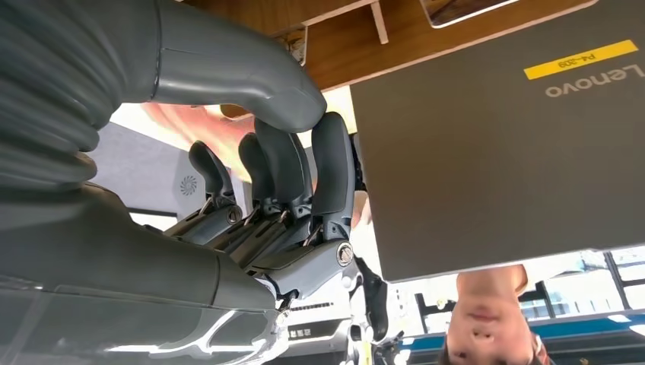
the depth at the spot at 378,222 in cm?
24.8 cm
